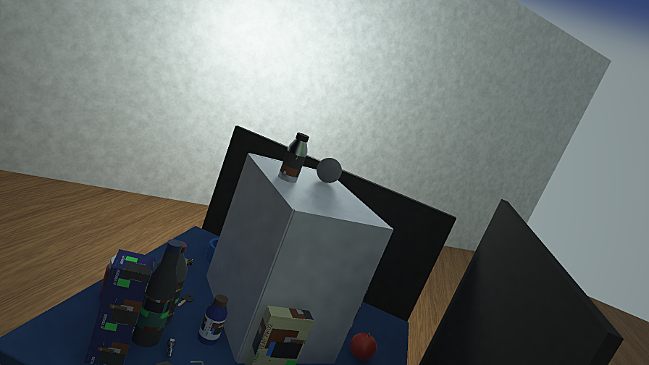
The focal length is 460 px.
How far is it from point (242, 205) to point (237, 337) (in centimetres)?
32.1

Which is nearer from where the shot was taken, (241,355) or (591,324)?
(591,324)

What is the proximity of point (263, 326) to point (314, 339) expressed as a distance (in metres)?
0.170

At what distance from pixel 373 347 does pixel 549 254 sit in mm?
504

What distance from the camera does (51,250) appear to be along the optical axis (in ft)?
7.779

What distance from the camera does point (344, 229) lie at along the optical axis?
0.982 m

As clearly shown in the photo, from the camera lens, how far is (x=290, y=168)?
1081 mm

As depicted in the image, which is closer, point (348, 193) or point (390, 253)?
point (348, 193)

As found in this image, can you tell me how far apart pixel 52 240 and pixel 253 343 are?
1979 mm

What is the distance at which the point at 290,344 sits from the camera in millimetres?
977

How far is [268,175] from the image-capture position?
107.8cm

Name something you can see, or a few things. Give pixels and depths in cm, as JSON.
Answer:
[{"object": "box", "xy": [119, 308], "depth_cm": 83.2}, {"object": "bottle", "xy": [158, 298], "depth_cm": 91.9}, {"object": "ball", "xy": [329, 170], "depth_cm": 117.7}]

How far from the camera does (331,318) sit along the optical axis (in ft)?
3.502

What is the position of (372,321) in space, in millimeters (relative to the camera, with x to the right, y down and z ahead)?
(146, 424, 1394)

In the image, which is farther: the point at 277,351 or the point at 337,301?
the point at 337,301

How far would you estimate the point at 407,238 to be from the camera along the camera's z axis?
5.006 ft

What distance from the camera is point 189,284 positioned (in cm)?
122.1

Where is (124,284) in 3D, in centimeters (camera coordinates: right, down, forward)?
(-35.7, 18.2, 81.9)
